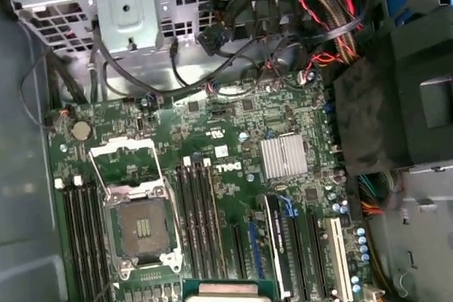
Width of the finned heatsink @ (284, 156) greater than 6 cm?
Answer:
no
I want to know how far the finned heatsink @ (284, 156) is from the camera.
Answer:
32.9 cm
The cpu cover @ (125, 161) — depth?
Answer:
34.0 cm
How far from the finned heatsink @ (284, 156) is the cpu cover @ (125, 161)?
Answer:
16.8 cm
